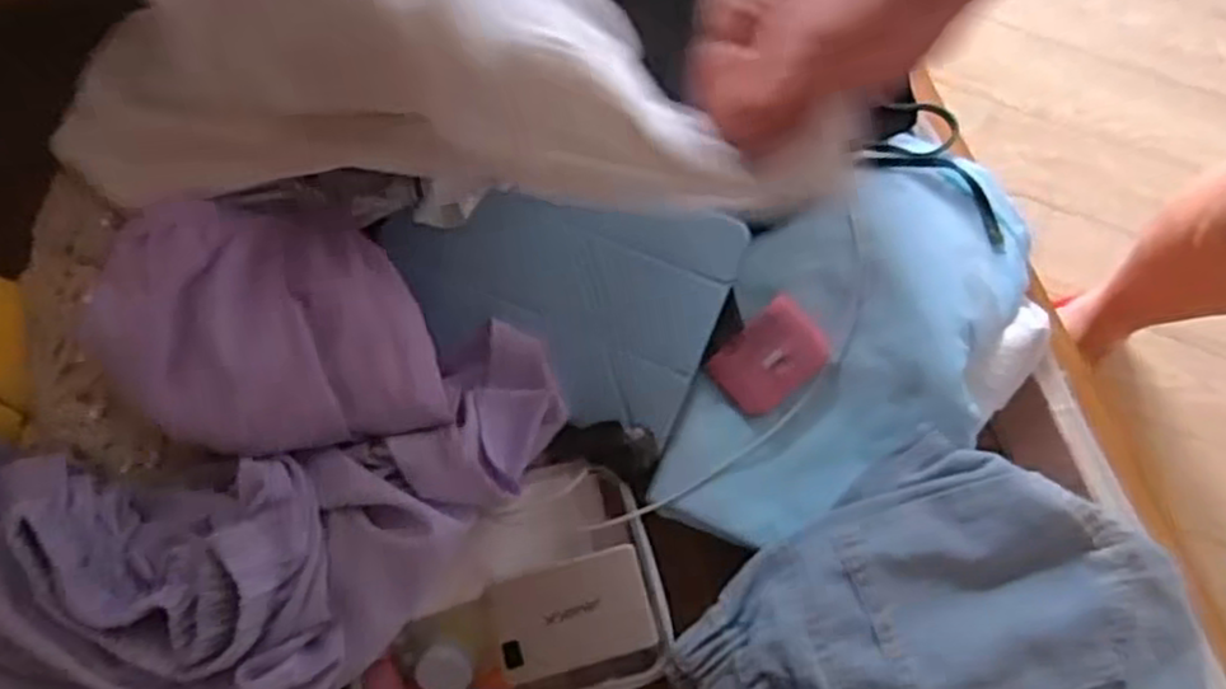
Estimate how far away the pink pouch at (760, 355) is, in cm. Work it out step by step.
Edges: (727, 399), (815, 322)
Physical size ~ 8.0 cm
Size in pixels = sqrt((815 - 727)**2 + (399 - 322)**2) = 117 px
Focal length ~ 890 px
Distance = focal length * physical size / size in pixels = 890 * 8.0 / 117 = 60.9 cm
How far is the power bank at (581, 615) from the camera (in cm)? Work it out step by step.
Edges: (493, 638), (647, 593)
Physical size ~ 10.5 cm
Size in pixels = sqrt((647 - 493)**2 + (638 - 593)**2) = 160 px
Distance = focal length * physical size / size in pixels = 890 * 10.5 / 160 = 58.4 cm
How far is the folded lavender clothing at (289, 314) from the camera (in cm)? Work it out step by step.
Edges: (81, 341), (432, 341)
Physical size ~ 23.1 cm
Size in pixels = 432 - 81 = 351 px
Distance = focal length * physical size / size in pixels = 890 * 23.1 / 351 = 58.6 cm
